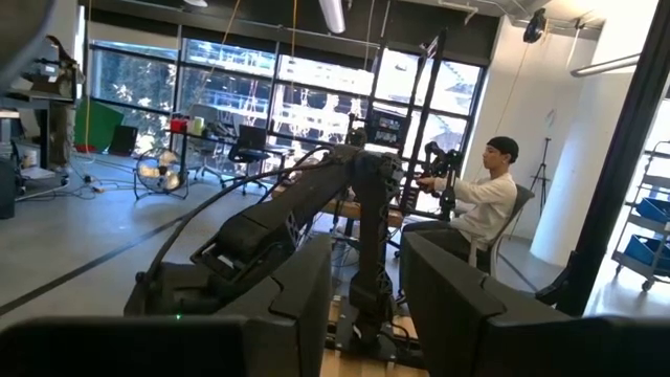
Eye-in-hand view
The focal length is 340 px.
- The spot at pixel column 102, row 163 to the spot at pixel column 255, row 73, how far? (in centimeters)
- It's about 243.5 cm.
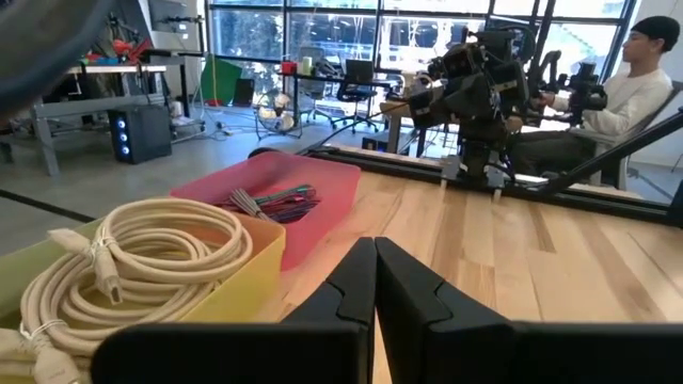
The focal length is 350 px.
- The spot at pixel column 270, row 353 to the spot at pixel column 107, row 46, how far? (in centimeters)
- It's about 403.7 cm.
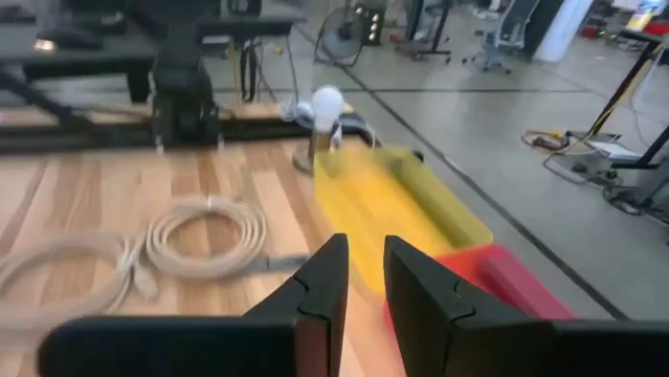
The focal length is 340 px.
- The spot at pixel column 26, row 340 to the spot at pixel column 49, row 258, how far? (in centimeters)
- It's about 10.9 cm.
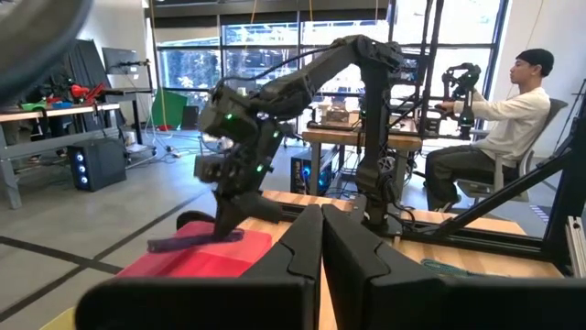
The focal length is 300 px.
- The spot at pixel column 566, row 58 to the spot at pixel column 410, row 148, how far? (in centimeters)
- It's about 335.0 cm.
